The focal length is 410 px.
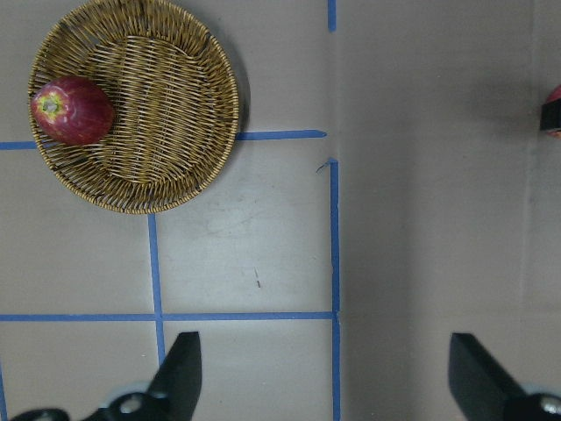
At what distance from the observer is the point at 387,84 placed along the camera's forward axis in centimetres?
48.6

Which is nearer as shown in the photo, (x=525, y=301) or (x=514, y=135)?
(x=514, y=135)

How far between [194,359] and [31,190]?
48.9 centimetres

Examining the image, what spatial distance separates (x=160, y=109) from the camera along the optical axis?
492 mm

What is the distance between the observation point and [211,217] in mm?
517

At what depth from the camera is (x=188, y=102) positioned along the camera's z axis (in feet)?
1.61

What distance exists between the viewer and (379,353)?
20.93 inches

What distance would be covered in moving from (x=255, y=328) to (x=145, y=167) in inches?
9.72

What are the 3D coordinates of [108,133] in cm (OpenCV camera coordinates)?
(-21.9, -9.4, 49.8)

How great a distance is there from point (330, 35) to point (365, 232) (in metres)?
0.24

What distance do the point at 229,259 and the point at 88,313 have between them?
20.4cm

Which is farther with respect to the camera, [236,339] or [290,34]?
[236,339]

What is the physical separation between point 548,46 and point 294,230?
1.207ft

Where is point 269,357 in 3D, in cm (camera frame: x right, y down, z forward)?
(-2.5, 19.2, 53.7)

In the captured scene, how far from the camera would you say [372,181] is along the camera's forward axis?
505 mm

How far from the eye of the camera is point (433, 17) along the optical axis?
1.543 ft

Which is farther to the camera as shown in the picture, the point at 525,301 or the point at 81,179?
the point at 525,301

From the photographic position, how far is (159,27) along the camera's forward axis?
473 millimetres

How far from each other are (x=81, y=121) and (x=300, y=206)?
26.3 centimetres

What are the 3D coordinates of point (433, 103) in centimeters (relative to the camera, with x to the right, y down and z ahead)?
(17.3, -12.8, 48.8)

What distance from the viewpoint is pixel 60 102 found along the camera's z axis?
0.42m
